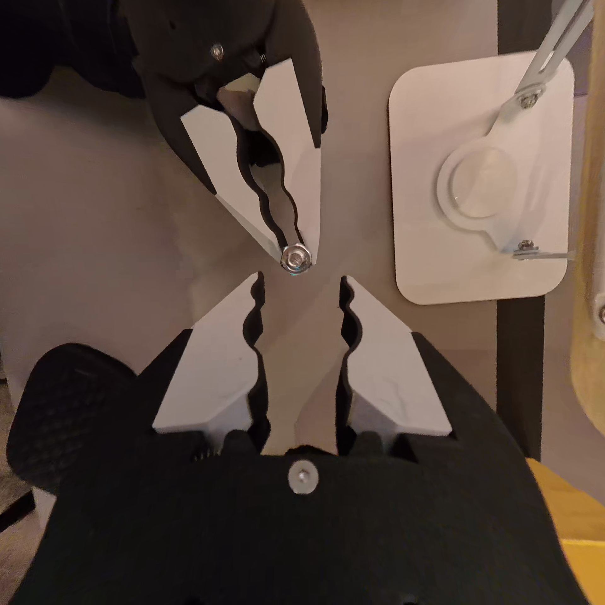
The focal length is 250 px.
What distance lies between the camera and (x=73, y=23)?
186mm

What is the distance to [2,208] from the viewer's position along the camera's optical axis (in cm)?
28.5

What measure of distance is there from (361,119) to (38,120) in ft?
1.122

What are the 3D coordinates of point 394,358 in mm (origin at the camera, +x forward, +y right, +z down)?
(82, 30, 18)

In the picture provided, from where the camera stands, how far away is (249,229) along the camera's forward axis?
15.7cm

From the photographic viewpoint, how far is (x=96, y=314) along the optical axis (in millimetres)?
294

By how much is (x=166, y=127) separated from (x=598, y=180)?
197mm

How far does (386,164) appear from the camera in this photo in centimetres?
25.8

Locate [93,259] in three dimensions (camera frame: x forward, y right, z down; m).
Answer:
(0.287, -0.236, -0.049)

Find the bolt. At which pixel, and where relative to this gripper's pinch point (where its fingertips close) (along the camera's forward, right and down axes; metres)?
[296, 262], offset (-0.007, -0.004, -0.009)

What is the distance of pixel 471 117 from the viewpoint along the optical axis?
0.803 ft

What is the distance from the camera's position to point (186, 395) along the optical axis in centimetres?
6.9

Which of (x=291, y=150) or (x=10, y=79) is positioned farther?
(x=10, y=79)

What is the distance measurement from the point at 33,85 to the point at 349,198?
1.130ft

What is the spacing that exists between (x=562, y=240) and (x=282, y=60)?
0.998 feet

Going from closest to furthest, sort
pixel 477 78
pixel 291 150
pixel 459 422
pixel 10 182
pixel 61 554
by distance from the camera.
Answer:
pixel 61 554
pixel 459 422
pixel 291 150
pixel 477 78
pixel 10 182

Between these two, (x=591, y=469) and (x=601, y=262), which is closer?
(x=601, y=262)

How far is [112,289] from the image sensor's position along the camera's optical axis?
0.289 meters
